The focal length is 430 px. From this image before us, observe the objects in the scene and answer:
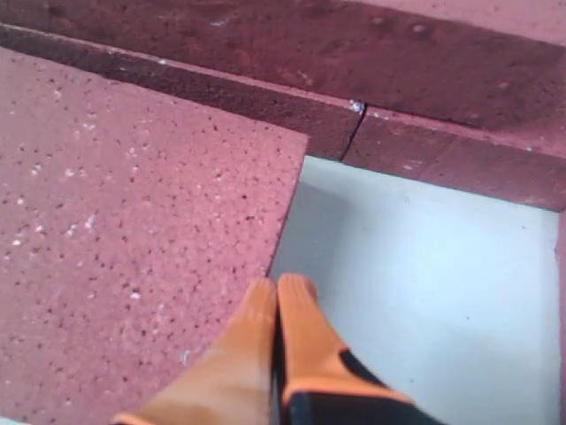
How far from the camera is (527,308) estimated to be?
194 millimetres

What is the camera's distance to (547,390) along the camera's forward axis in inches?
7.20

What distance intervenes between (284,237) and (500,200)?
10.6cm

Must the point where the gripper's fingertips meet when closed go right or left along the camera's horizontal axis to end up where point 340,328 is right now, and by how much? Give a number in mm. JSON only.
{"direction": "right", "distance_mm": 26}

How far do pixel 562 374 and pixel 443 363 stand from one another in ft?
0.163

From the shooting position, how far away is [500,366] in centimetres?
18.5

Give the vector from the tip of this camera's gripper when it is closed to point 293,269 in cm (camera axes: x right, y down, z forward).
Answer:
(0.6, 0.2, 7.4)

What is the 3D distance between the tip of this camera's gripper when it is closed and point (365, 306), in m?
0.082

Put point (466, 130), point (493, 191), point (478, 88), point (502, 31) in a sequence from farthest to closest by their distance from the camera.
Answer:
point (493, 191) → point (466, 130) → point (478, 88) → point (502, 31)

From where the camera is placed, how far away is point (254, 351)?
0.260 ft

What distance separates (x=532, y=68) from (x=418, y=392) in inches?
5.11

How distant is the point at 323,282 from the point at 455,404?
0.071 meters

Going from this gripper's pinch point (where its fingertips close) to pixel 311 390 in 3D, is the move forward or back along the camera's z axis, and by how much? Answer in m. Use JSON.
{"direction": "back", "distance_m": 0.053}

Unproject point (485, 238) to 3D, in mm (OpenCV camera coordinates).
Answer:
(95, 21, 205)

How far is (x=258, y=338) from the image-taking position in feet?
0.276

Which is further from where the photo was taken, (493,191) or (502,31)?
(493,191)

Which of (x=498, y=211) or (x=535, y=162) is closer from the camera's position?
(x=535, y=162)

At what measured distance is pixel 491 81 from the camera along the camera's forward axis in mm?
143

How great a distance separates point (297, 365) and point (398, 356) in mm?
125

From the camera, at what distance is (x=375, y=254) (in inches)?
7.84

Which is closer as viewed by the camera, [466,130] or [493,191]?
[466,130]

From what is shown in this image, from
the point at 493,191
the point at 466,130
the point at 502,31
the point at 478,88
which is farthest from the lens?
the point at 493,191

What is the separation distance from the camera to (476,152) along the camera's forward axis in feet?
0.584

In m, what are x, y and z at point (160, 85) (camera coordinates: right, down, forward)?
(-0.050, -0.044, 0.181)

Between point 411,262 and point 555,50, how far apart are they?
104 millimetres

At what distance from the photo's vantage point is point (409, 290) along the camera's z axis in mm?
194

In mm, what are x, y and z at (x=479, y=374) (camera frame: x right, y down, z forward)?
(83, 76, 184)
